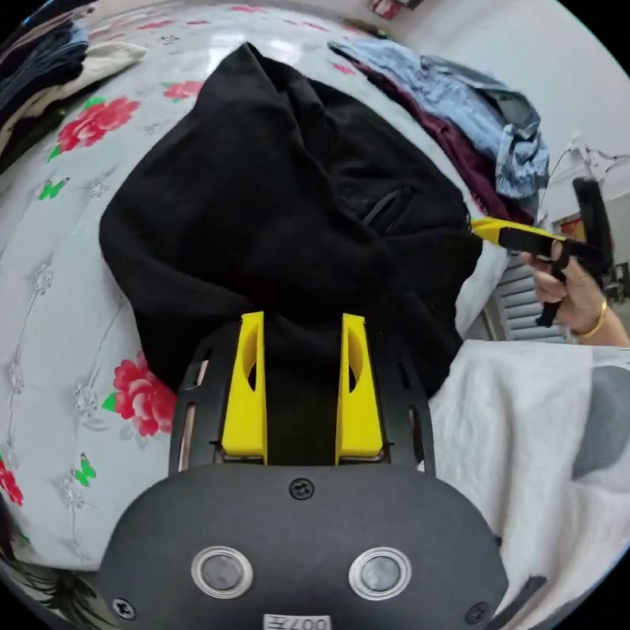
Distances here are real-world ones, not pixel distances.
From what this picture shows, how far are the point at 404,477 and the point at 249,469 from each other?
0.041 m

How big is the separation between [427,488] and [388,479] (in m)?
0.012

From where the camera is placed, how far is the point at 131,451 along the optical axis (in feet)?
0.464

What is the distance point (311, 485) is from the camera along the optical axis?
1.86 inches

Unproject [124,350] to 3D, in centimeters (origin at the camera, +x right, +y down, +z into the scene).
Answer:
(-17.7, 3.4, 16.0)

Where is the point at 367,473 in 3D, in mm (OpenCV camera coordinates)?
(14, 41, 49)

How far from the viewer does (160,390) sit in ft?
0.549

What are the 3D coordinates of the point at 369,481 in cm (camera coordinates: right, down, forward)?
(1.5, 4.3, 4.7)

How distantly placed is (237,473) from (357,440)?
3.8 cm

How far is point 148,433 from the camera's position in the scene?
15.3cm

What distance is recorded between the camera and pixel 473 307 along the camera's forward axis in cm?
36.0

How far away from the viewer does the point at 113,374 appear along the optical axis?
0.151 m

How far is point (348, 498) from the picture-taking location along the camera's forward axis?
1.72 inches

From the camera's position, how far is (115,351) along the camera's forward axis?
15.6 cm

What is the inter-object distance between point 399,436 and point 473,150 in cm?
81.4

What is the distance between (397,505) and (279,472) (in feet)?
0.104

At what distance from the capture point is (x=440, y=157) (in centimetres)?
46.0
